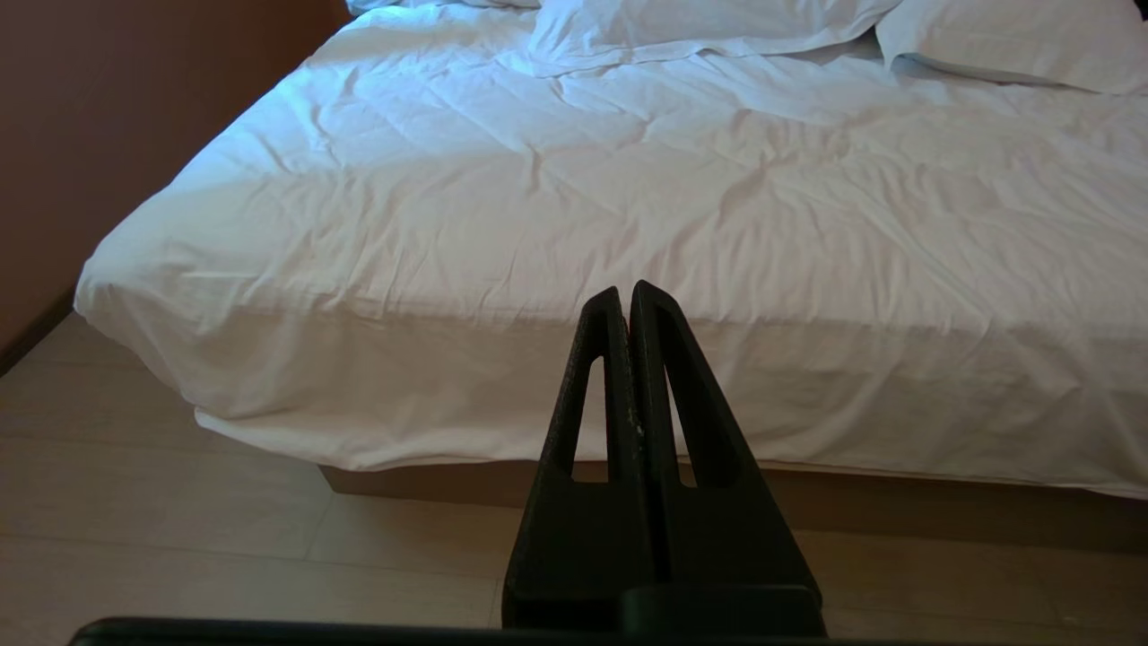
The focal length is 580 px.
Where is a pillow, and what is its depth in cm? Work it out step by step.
Location: (592, 32)
Endpoints: (531, 38), (854, 38)
Size in pixels = 854 - 531 = 323 px
True size ≈ 59.8 cm
Depth = focal length × true size / size in pixels = 580 × 59.8 / 323 = 107.4 cm
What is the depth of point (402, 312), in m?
0.661
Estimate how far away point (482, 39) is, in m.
1.188
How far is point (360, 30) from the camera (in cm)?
124.4
